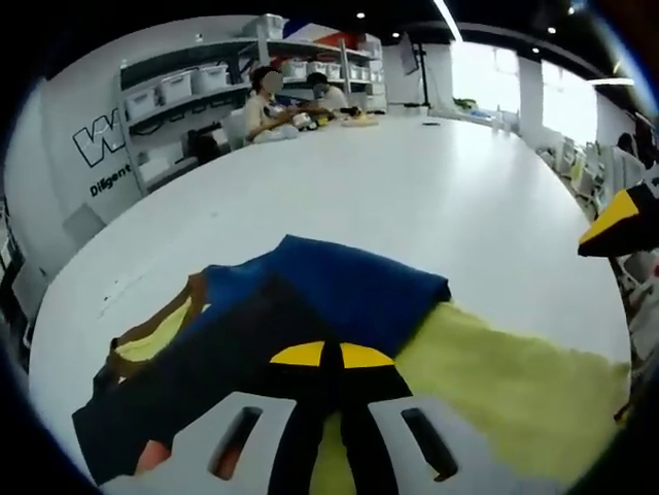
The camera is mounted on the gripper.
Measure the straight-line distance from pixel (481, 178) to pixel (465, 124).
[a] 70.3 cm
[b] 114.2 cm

[b]

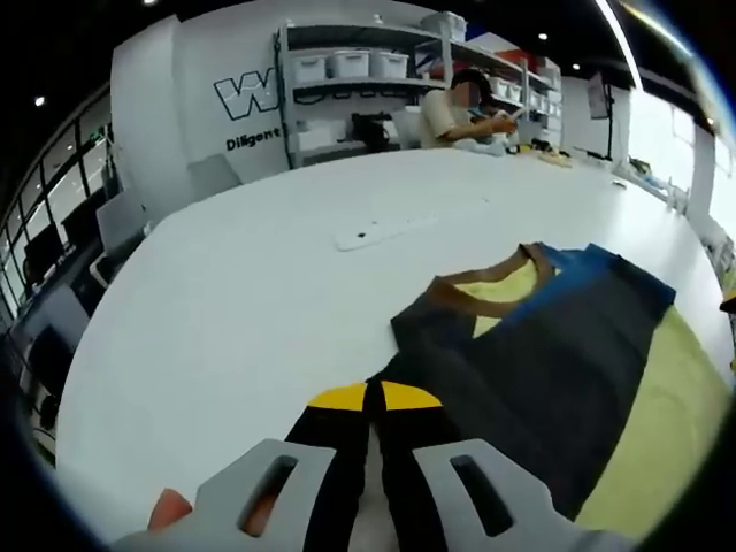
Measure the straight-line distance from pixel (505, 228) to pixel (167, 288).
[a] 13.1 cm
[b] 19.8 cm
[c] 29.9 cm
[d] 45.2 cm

[d]

